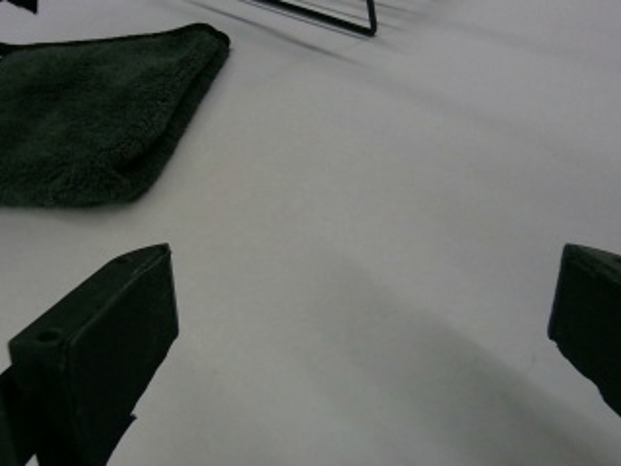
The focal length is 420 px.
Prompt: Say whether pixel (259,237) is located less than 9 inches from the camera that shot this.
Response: yes

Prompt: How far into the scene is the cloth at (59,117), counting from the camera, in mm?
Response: 258 millimeters

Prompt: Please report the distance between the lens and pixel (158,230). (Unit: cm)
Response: 20.3 centimeters

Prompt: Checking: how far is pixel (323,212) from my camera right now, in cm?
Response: 18.5 centimeters

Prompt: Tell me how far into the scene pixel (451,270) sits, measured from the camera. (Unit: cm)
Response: 15.3 centimeters

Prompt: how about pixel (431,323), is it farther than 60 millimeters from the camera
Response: yes

